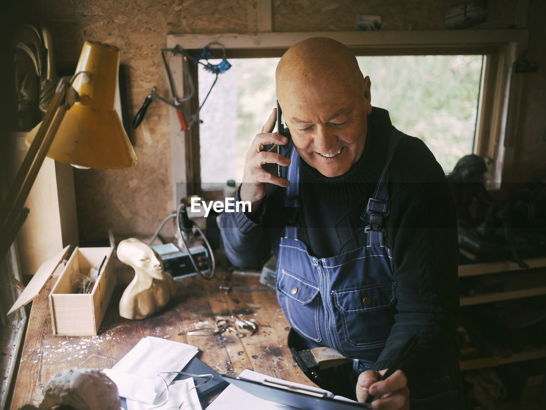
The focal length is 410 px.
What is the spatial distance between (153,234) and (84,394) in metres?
1.30

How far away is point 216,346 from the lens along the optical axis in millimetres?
1320

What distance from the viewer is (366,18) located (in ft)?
6.58

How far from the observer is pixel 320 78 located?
107 centimetres

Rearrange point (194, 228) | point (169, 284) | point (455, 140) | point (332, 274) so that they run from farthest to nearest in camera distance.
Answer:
point (455, 140) → point (194, 228) → point (169, 284) → point (332, 274)

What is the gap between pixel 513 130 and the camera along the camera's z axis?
2316 millimetres

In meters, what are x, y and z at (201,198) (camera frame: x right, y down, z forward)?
(-0.38, -0.04, 2.19)

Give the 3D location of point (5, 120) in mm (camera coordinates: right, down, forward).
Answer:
(-163, -51, 248)

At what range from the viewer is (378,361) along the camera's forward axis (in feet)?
3.54

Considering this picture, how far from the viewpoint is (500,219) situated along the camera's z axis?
2064mm

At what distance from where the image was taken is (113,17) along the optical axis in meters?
1.81

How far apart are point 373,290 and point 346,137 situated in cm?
47

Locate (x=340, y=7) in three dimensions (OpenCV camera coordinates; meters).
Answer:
(0.32, -0.95, 1.98)

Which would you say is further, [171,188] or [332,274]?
[171,188]

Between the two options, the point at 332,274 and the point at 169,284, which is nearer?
the point at 332,274

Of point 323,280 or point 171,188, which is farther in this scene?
point 171,188

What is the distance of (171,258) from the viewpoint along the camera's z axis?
5.74 feet

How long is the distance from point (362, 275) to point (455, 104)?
162 centimetres

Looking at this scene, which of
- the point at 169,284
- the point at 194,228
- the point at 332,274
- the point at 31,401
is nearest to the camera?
the point at 31,401

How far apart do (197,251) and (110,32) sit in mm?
1050

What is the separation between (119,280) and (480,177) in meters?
1.85

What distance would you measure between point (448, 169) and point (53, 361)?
2.23m

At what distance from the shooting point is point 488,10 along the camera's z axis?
2100 mm
